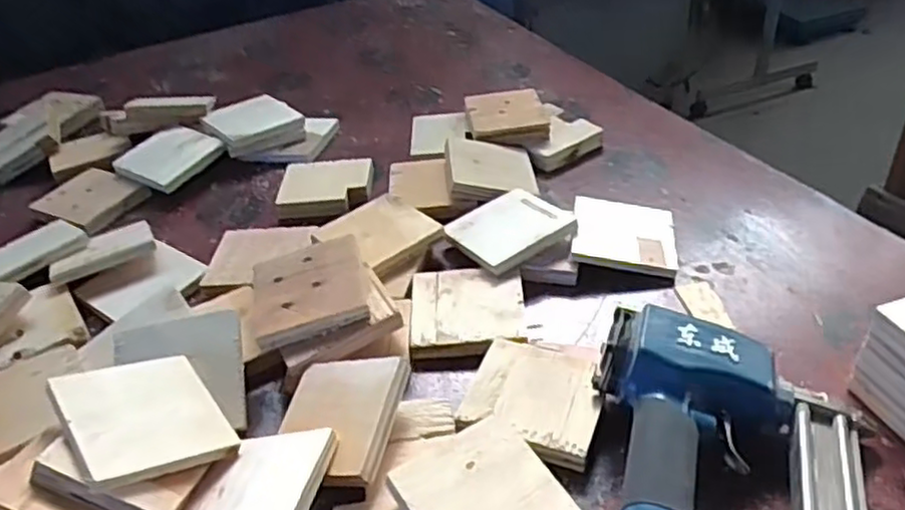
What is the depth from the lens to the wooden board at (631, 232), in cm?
64.6
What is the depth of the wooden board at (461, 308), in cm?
58.8
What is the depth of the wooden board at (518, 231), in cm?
65.1
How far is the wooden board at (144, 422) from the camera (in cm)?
47.1
